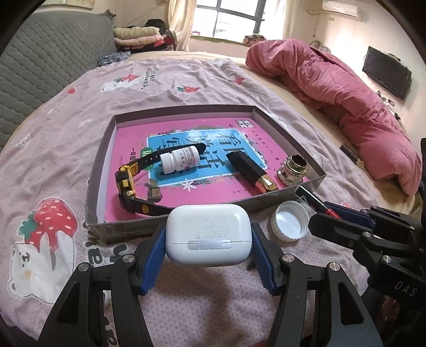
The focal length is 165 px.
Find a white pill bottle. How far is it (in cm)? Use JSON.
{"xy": [180, 160], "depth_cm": 19.4}
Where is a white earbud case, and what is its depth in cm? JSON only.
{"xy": [208, 235], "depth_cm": 10.0}
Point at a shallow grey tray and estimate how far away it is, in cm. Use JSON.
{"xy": [96, 173], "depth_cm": 16.3}
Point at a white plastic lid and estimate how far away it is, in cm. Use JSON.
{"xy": [288, 221], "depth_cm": 18.7}
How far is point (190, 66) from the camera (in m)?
0.610
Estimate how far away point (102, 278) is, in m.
0.059
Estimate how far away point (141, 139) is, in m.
0.253
